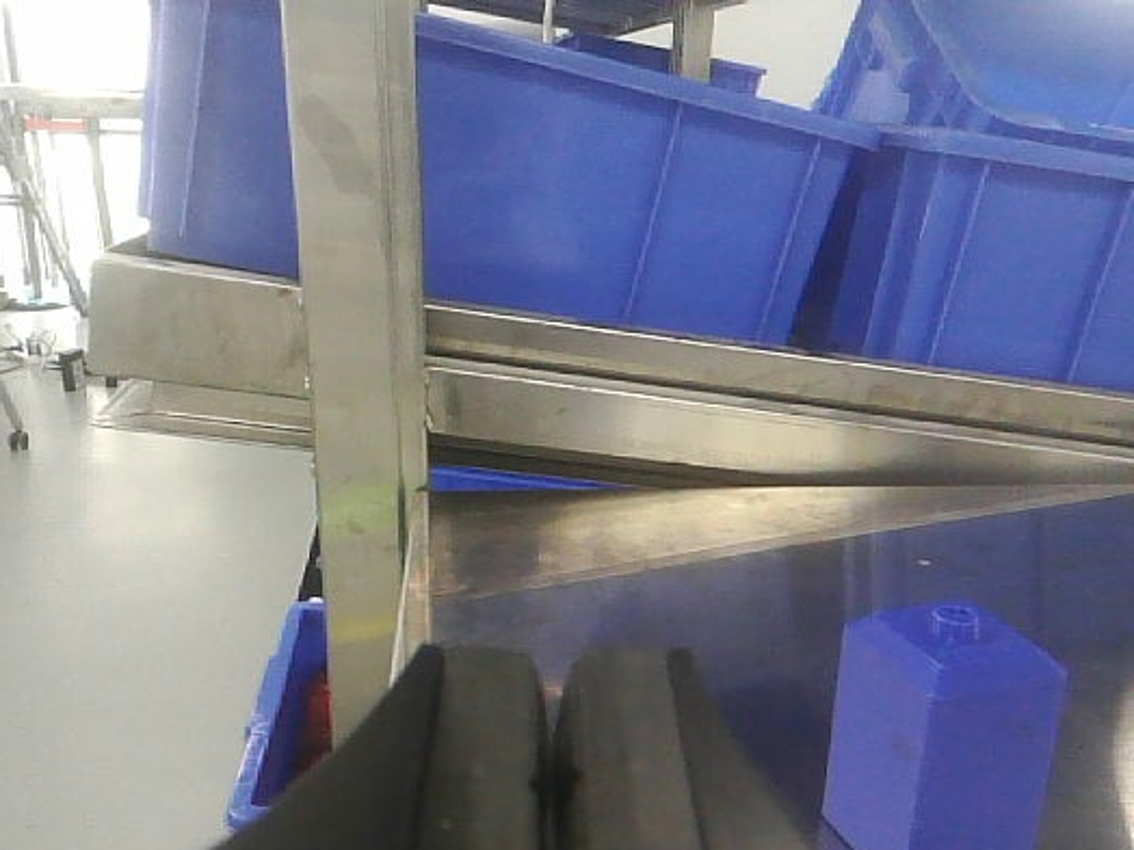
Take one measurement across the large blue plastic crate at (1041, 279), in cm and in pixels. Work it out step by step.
Physical span: about 14.4 cm
Edges: (1028, 376), (1061, 147)
Span in the image = sqrt((1061 - 1028)^2 + (376 - 147)^2) = 231 px
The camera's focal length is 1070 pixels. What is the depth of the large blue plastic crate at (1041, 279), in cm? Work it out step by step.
Distance from the camera = focal length * physical span / span in the image = 1070 * 14.4 / 231 = 66.7 cm
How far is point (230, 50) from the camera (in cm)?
60.1
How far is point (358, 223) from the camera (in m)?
0.549
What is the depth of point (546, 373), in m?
0.622
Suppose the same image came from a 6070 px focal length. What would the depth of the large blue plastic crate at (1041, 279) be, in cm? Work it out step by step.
Distance from the camera = focal length * physical span / span in the image = 6070 * 14.4 / 231 = 378.4 cm
